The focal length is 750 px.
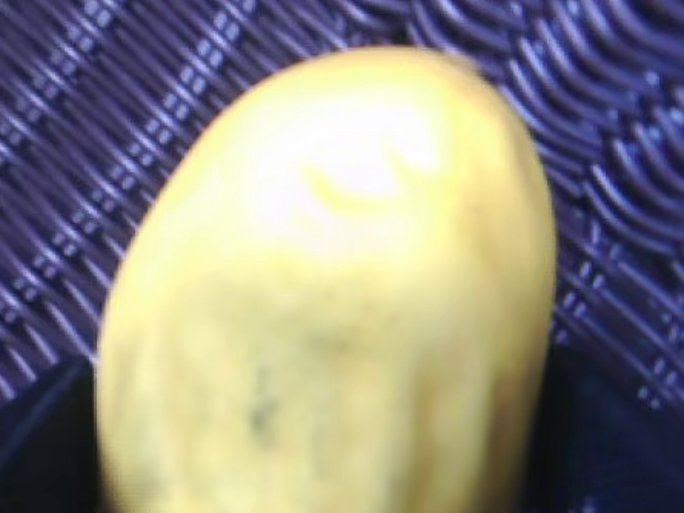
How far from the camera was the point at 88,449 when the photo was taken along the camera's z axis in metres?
0.113

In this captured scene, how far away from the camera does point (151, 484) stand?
91mm

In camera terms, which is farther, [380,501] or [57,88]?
[57,88]

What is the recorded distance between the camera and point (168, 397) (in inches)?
3.55

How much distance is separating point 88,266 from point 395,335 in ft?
0.280

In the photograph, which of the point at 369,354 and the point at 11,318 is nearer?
the point at 369,354

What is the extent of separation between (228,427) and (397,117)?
0.041m

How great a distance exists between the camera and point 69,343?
0.150 metres

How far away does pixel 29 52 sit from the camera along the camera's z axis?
145 mm

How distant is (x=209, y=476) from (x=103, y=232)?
0.245ft

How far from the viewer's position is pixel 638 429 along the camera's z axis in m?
0.093

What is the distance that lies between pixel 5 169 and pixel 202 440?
0.286 feet

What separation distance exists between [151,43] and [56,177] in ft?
0.106

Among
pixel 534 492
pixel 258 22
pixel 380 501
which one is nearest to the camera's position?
pixel 380 501

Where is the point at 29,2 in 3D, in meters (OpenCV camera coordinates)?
(-0.059, -0.048, 0.144)

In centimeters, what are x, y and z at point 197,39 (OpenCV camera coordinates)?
(-2.7, -4.1, 14.3)

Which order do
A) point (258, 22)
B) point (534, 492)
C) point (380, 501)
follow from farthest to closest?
point (258, 22) → point (534, 492) → point (380, 501)

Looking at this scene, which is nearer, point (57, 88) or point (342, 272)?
point (342, 272)

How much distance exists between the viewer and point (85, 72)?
0.145 metres

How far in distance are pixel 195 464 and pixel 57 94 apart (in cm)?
8.9

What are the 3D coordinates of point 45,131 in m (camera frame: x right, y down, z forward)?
(-0.058, -0.024, 0.147)

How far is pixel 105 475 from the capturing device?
9.7 cm

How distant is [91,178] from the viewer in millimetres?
147
